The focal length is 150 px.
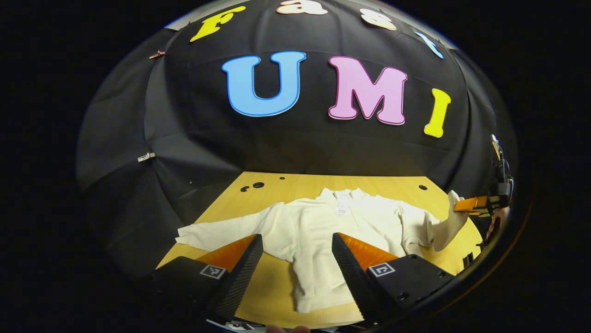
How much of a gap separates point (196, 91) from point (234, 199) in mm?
607

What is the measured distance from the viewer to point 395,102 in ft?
1.49

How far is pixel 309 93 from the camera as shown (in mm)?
490

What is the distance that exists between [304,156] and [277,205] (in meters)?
0.30

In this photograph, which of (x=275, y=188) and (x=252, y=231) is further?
(x=275, y=188)

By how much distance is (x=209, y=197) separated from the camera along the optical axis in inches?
30.09

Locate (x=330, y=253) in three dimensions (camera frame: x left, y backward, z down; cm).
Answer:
(-9.2, -31.0, 23.9)

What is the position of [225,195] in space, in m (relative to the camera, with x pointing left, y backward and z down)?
(0.311, -0.606, 0.130)

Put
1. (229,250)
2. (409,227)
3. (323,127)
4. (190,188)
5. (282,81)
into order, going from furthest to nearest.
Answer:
1. (190,188)
2. (323,127)
3. (282,81)
4. (409,227)
5. (229,250)

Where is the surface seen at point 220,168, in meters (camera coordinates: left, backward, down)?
(0.417, -0.757, -0.009)

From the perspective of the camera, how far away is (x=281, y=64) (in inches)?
16.62

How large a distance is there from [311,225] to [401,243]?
28.0cm

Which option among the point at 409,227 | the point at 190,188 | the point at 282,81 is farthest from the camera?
the point at 190,188

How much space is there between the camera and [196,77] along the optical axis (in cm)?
44.5

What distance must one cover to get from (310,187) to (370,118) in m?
0.43

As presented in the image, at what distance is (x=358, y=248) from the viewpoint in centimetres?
10.6

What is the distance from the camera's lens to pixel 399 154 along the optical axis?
0.60 metres

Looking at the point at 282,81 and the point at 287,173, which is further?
the point at 287,173

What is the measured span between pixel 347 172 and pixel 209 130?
73.1 centimetres

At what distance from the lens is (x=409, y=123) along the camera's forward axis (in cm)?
49.8

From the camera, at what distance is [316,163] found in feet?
2.29

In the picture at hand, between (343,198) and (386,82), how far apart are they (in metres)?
0.57

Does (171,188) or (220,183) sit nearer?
(171,188)
